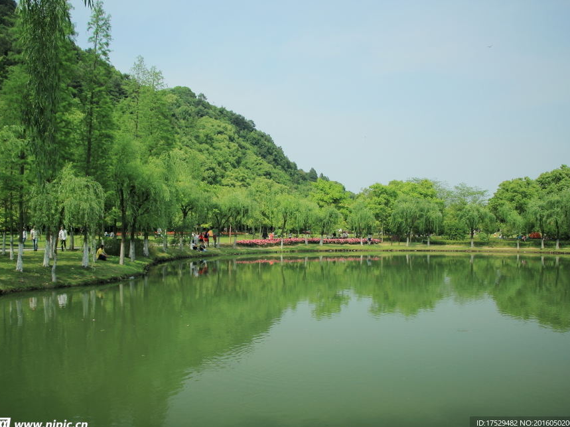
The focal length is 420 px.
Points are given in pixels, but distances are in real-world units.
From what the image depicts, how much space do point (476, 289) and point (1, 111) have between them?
20.5m

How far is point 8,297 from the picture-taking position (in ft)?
45.7

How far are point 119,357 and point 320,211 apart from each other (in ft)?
132

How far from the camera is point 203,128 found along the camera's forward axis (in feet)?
248

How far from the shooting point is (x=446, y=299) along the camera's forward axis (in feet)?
48.5

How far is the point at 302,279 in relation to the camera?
20196 mm

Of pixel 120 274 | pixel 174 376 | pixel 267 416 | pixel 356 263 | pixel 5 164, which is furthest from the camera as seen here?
pixel 356 263

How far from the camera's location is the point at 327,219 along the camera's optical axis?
46545 mm

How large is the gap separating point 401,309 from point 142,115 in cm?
1996

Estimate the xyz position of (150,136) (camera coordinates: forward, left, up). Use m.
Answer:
(25.73, 8.25, 4.70)

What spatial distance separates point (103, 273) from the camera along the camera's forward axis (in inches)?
738

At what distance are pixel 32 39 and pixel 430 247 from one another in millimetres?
45359

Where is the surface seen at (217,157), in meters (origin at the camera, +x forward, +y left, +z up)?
(65.67, 10.59, 8.78)

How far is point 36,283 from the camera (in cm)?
1557

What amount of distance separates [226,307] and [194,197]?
1842cm

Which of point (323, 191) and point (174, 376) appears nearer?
point (174, 376)

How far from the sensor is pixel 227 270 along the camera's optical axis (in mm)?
24220

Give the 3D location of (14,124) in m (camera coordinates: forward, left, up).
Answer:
(15.96, 10.28, 3.39)

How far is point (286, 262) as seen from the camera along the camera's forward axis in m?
30.3

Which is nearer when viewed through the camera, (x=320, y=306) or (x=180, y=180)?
(x=320, y=306)

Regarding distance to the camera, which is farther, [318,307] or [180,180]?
[180,180]

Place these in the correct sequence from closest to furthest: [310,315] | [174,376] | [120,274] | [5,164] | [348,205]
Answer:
[174,376], [310,315], [5,164], [120,274], [348,205]

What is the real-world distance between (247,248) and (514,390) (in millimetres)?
34270
